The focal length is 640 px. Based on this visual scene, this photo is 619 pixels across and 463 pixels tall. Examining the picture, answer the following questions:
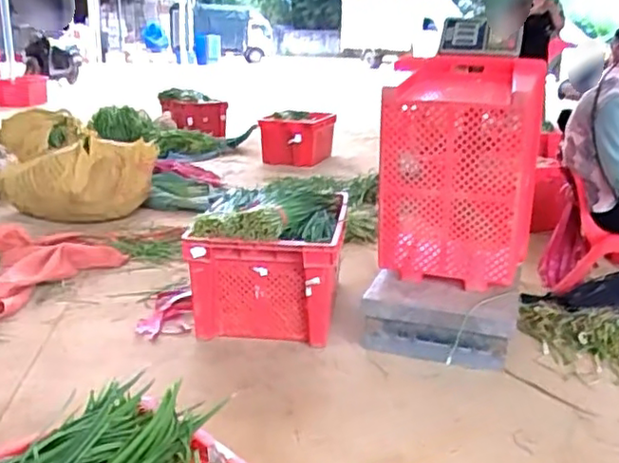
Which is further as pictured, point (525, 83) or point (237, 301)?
point (237, 301)

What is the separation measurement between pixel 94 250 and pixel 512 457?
173.9cm

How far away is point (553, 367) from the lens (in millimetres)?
1755

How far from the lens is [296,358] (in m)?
1.773

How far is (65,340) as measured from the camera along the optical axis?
192.6cm

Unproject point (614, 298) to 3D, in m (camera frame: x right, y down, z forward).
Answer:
(0.944, 0.207, 1.975)

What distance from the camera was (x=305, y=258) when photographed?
1.740 m

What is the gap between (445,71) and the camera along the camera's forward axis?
75.08 inches

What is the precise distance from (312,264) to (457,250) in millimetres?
418

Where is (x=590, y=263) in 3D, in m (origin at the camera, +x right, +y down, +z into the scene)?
(0.982, 0.111, 2.229)

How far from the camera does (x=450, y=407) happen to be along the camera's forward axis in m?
1.531

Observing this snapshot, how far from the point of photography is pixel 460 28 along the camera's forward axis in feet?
6.960

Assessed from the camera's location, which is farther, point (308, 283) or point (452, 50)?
point (452, 50)

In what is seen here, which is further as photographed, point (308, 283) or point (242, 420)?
point (308, 283)

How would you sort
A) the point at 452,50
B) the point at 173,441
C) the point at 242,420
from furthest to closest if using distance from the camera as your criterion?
the point at 452,50 → the point at 242,420 → the point at 173,441

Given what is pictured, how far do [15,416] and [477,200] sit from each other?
1.268 m

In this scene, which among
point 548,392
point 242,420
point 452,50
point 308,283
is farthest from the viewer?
point 452,50

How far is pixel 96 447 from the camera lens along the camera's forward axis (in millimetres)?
829

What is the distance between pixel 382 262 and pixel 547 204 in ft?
3.357

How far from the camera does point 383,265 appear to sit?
6.345 feet

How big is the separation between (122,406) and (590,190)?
1737mm

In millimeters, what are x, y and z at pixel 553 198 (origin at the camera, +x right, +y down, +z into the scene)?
(988, -132, 2583)

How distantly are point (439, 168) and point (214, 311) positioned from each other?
2.509 ft
